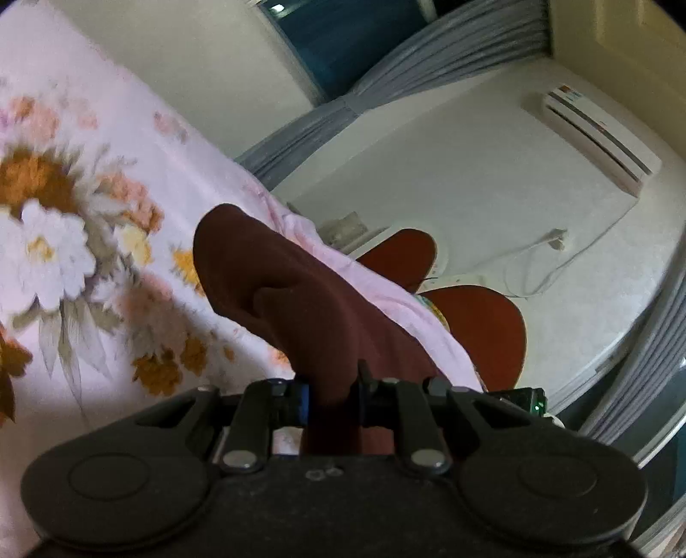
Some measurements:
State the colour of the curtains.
The curtains are grey.

Which has the larger distance to the camera, pixel (434, 529) or pixel (154, 386)?
pixel (154, 386)

Is pixel (150, 116) at less than 25 centimeters from the camera?
no

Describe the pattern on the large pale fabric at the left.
It is printed with flowers and leaves.

Check the photo: how much farther is the floral bed sheet near (86, 214) than pixel (476, 416)?
20.0 centimeters

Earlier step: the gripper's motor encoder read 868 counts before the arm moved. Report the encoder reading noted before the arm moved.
868 counts

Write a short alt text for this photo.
A tilted wrist-camera view shows a dark gripper in front of a brown cloth and flowery bedding in a room.

